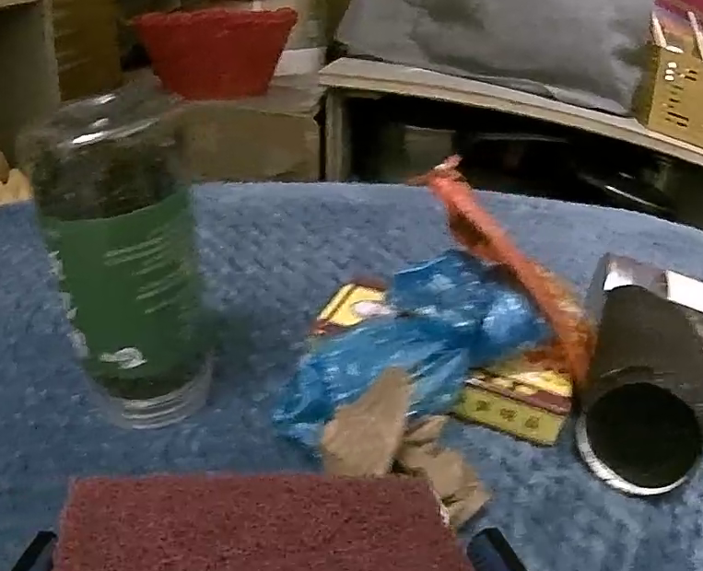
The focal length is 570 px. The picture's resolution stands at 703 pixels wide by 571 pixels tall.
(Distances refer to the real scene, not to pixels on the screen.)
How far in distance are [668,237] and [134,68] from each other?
0.889m

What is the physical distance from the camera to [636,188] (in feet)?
2.728

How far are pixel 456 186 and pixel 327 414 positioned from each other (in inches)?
4.16

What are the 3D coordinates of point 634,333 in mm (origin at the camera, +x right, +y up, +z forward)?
(122, -15, 222)

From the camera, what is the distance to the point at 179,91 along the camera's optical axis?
29.24 inches

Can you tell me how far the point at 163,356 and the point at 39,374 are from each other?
0.268 feet

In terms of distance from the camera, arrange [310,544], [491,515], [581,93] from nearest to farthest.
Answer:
[310,544]
[491,515]
[581,93]

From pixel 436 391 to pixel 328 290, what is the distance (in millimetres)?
120

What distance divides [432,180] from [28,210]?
1.056ft

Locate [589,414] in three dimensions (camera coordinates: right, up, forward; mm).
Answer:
(103, -50, 224)

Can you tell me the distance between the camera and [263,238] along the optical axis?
0.361 m

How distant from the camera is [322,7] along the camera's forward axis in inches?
36.68

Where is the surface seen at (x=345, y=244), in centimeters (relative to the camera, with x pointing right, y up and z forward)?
(-0.3, 2.6, 36.2)

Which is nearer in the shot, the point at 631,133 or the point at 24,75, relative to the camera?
the point at 24,75

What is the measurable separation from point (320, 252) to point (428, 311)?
0.437 feet

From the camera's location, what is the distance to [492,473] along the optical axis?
220mm

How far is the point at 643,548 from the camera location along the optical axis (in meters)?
0.189

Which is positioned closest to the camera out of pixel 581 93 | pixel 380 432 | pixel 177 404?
pixel 380 432

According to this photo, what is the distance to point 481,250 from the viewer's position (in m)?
0.247

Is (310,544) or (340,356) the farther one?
(340,356)

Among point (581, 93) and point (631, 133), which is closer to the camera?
point (631, 133)

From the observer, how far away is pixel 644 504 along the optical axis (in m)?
0.209

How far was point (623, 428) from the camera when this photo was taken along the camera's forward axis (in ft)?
0.750
